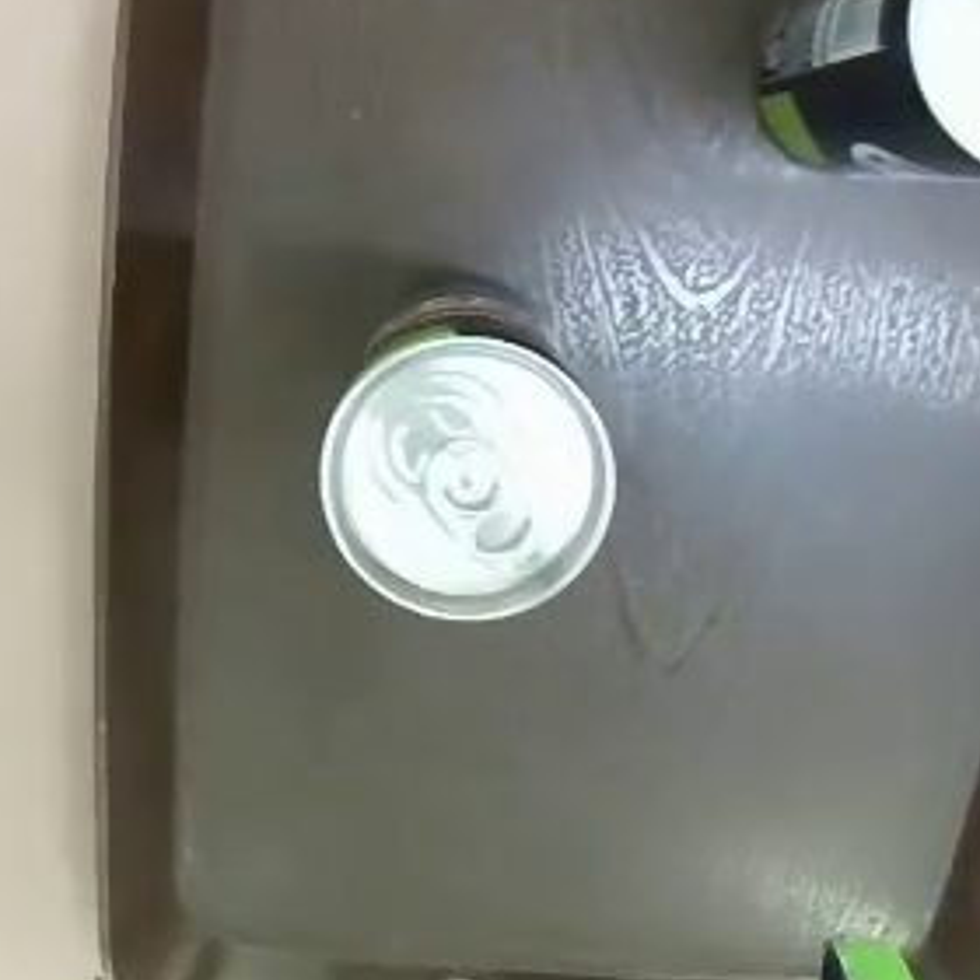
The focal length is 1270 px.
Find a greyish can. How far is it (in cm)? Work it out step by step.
Pixel: (463, 474)
Edges: (320, 476), (614, 476)
Size in pixels = 614 - 320 = 294 px
Actual size ≈ 5.3 cm
Depth = focal length × actual size / size in pixels = 1270 × 5.3 / 294 = 22.9 cm
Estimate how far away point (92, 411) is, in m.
0.34
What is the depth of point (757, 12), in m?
0.30
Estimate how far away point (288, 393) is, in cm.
33.9
